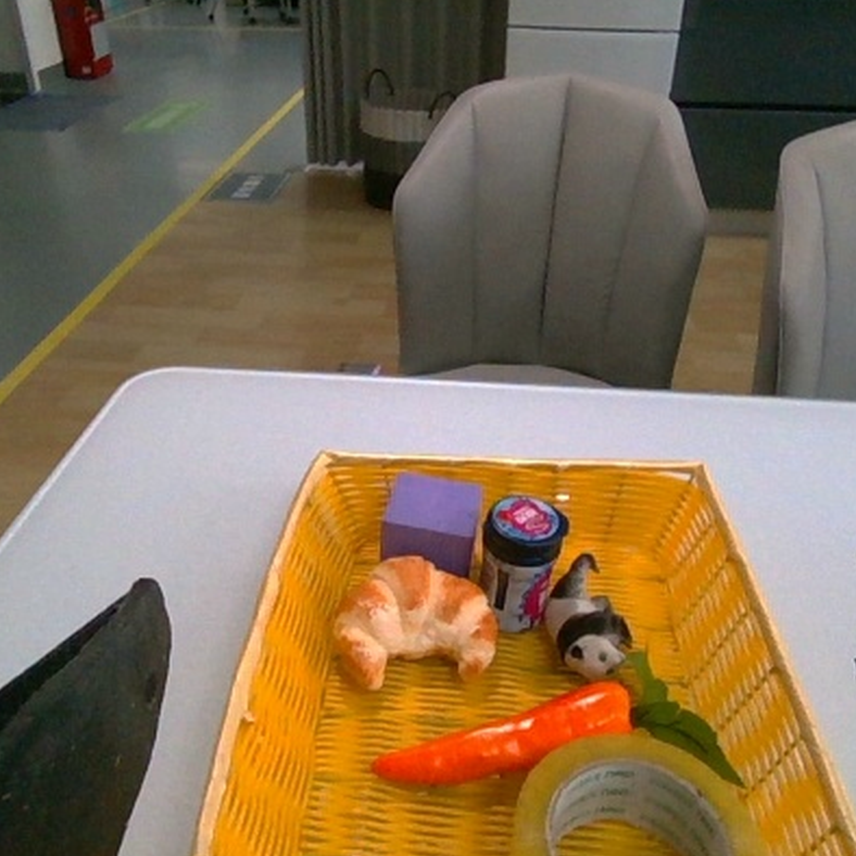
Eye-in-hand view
Input: Vertically, in the tool's frame, how far is it from the tool tip's line to the tape near (x=635, y=850)?
Output: down 32.5 centimeters
